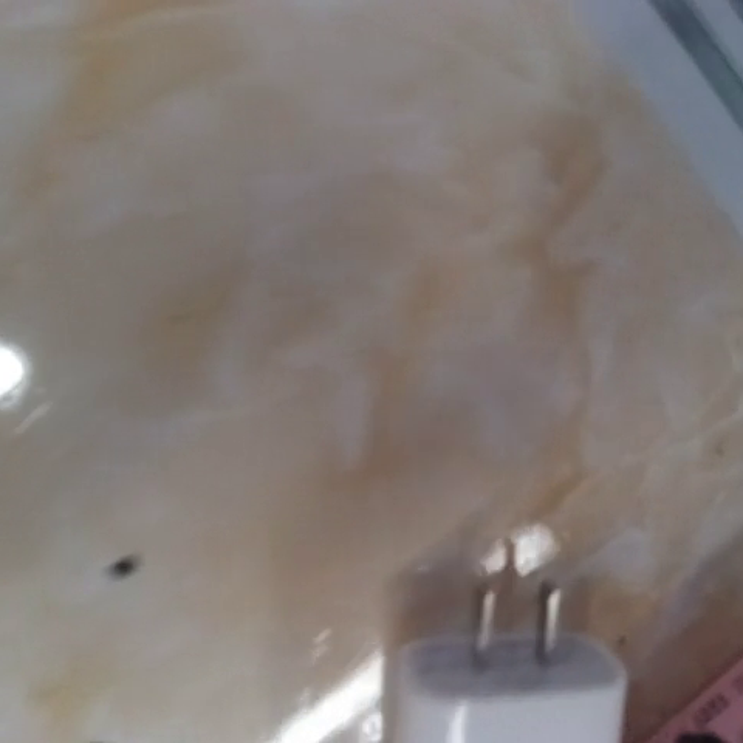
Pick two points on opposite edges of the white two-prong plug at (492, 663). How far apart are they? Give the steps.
Real size ≈ 4.3 cm
Edges: (398, 663), (619, 663)
Size in the image = 619 − 398 = 221 px
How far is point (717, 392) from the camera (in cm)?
16.2
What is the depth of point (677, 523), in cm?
16.3
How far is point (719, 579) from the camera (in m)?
0.166
